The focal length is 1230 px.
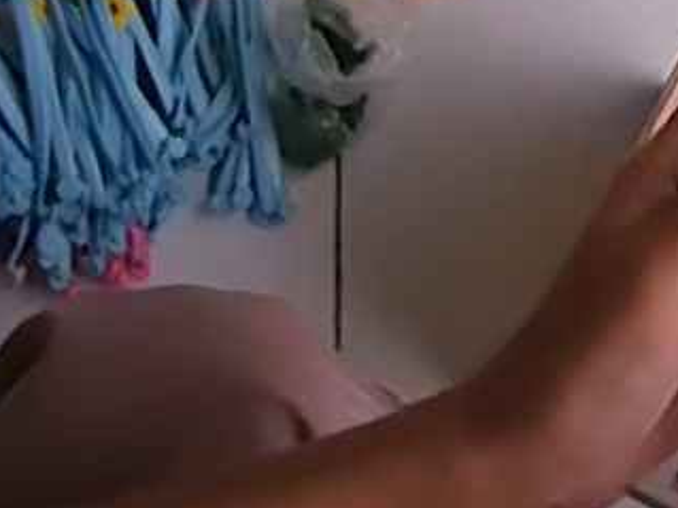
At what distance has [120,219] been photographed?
730 millimetres

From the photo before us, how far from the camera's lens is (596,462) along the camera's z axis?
27.8 centimetres

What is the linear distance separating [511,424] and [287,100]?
515 millimetres

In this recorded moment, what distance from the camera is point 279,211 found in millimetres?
769

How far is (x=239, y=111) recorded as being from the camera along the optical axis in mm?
773

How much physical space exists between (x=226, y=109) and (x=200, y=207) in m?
0.065

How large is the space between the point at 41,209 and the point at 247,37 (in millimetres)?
181

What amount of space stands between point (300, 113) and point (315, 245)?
3.34 inches

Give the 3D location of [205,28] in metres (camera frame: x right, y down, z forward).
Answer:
(-0.085, -0.145, 0.782)

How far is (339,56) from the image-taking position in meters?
0.767

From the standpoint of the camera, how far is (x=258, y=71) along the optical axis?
78.3 centimetres

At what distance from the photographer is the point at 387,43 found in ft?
2.497

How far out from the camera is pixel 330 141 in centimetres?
77.5

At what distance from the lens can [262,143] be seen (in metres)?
0.772

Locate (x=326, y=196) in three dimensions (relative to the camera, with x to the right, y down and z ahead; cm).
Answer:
(-0.8, -3.7, 78.1)

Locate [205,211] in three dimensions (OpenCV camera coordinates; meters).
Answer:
(-0.083, -0.027, 0.772)
